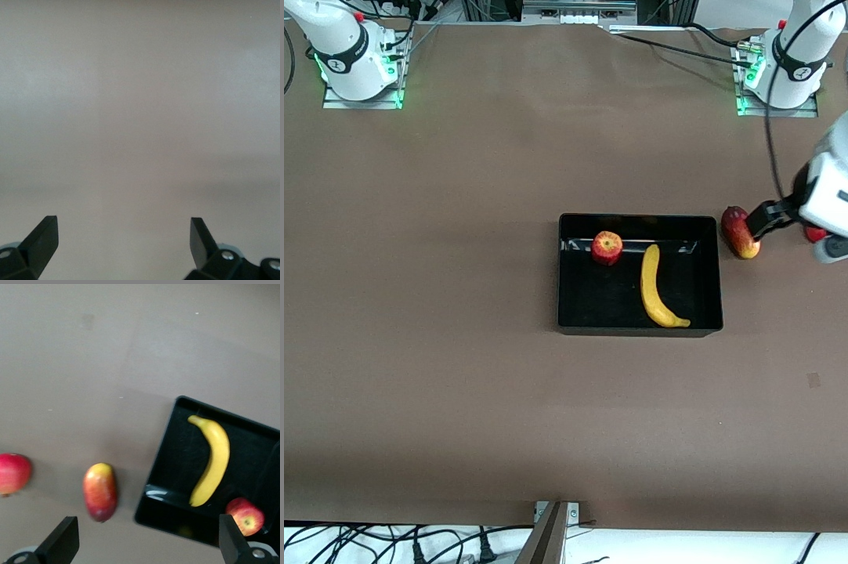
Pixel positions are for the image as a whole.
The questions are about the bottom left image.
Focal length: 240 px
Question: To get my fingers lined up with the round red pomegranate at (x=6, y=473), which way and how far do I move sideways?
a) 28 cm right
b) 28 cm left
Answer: b

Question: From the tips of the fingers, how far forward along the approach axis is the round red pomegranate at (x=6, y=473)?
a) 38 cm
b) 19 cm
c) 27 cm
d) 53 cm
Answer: c

